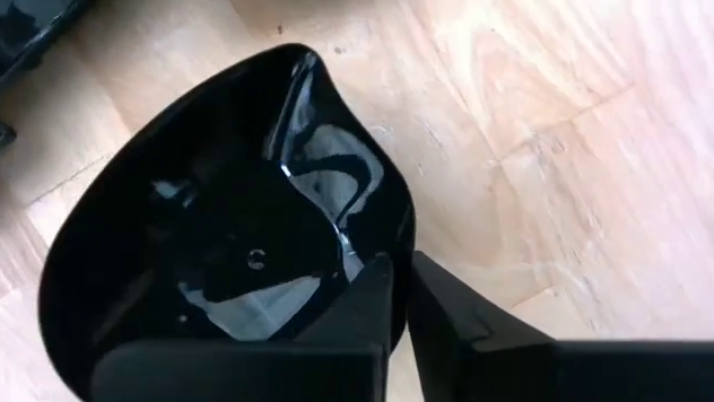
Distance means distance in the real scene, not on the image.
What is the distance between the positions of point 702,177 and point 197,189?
0.15 metres

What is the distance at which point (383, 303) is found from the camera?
7.1 centimetres

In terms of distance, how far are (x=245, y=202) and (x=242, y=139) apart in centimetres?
1.8

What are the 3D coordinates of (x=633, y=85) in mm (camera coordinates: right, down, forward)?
(83, -35, 109)

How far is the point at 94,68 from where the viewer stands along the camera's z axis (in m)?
0.12

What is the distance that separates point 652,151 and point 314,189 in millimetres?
104

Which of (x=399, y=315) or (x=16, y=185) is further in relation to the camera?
(x=16, y=185)

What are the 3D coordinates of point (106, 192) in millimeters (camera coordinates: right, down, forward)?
(-69, -2, 100)

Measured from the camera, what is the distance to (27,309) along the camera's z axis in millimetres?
127

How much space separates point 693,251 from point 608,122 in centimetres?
4.9

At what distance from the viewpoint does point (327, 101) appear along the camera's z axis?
0.11 meters

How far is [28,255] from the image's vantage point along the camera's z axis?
0.412 feet

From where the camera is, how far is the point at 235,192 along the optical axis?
10.7 cm

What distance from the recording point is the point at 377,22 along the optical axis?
0.11m

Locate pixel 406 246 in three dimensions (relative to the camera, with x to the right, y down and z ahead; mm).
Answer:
(15, 14, 110)

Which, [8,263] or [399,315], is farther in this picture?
[8,263]

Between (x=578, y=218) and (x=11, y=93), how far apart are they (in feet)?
0.62

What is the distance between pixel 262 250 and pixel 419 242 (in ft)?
0.16

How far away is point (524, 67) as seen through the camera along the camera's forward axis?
0.11 m

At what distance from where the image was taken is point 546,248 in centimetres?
11.5
